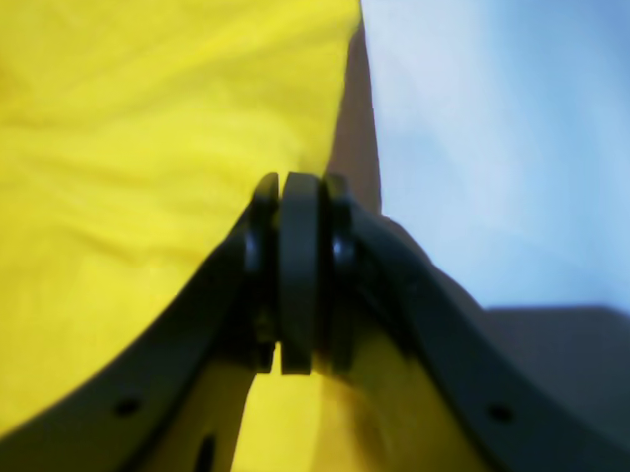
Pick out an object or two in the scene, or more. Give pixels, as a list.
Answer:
- T-shirt (27, 240)

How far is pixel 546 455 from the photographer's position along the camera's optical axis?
0.166ft

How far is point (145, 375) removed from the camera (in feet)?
0.207

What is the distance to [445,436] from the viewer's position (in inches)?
2.35

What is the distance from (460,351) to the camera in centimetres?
6.8

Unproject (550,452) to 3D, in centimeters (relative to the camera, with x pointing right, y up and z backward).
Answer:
(2.7, -2.5, -5.1)

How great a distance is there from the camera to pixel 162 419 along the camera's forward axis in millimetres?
56

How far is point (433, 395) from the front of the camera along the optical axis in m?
0.062

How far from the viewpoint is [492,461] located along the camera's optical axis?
0.165 ft

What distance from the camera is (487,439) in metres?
0.053

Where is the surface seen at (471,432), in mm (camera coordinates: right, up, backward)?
(19, -24, -54)
